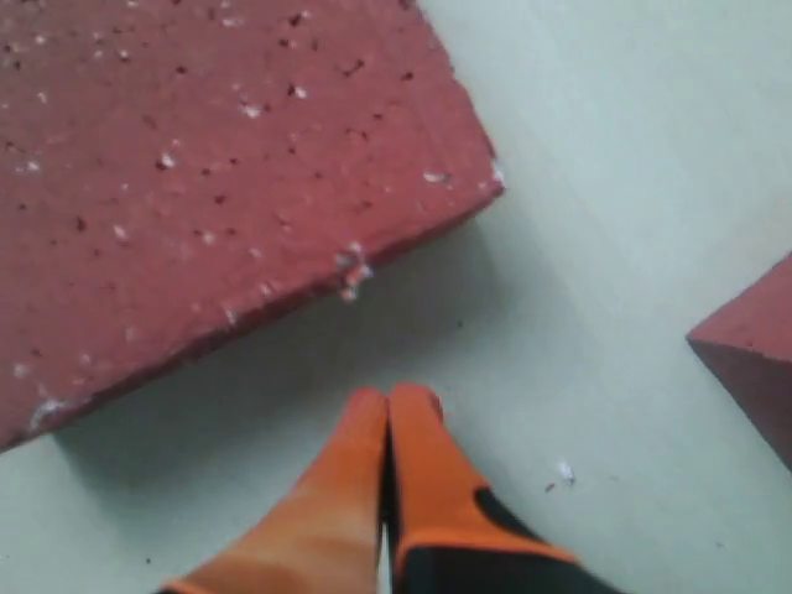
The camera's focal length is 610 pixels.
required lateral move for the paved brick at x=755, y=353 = Right
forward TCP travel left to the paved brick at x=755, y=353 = 5mm
